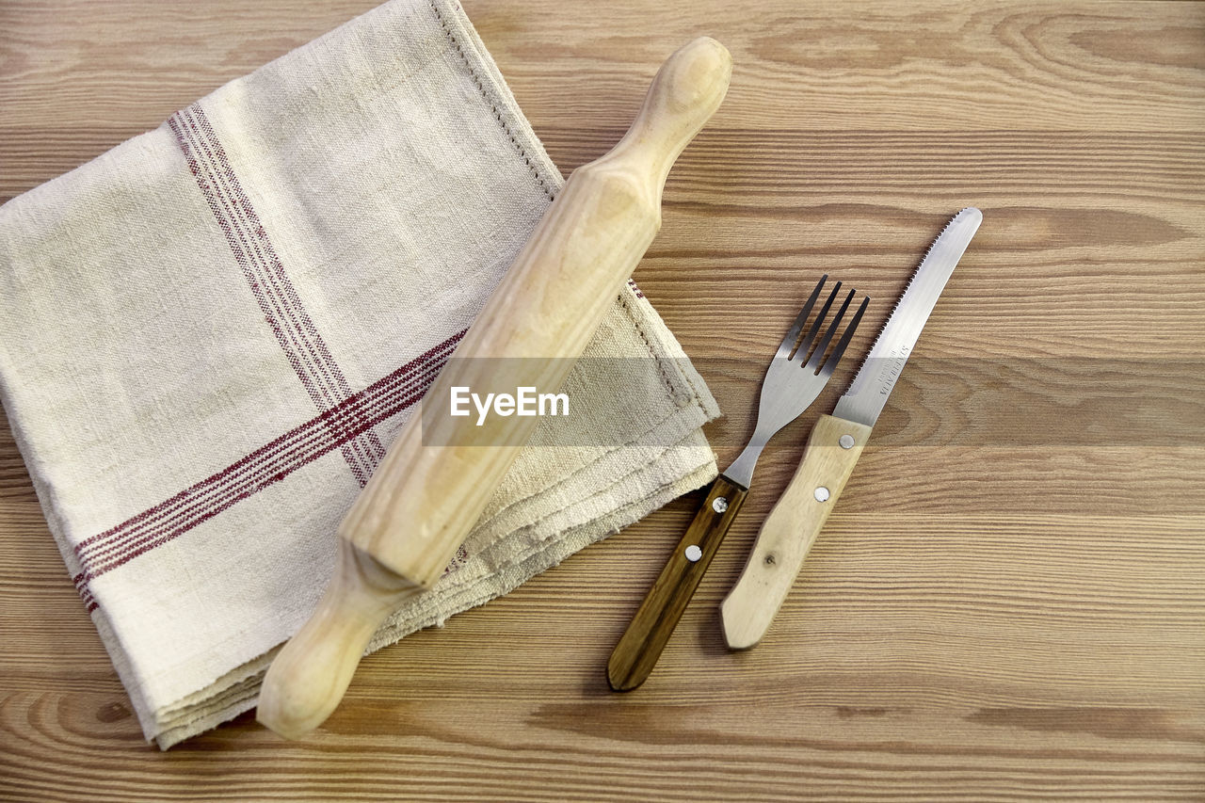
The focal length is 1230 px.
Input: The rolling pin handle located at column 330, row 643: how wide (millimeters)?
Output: That'd be about 26 mm.
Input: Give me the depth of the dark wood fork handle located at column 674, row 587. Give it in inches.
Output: Looks like 22.0 in.
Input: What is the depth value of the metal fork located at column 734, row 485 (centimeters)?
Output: I'd say 56.8 cm.
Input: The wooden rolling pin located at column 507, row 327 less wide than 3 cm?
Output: no
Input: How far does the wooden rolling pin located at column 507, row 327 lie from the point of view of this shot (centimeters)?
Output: Maybe 50.3 cm.
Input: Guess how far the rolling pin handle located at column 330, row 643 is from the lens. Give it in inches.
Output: 19.3 in.
